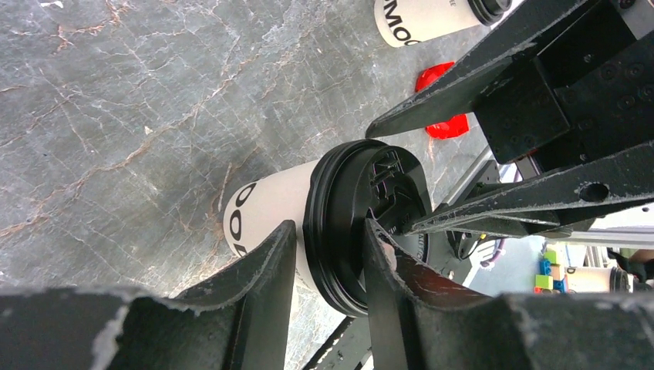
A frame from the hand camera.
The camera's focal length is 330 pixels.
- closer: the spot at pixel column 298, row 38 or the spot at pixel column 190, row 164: spot at pixel column 190, row 164
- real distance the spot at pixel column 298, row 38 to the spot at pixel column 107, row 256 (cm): 22
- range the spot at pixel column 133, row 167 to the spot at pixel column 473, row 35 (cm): 56
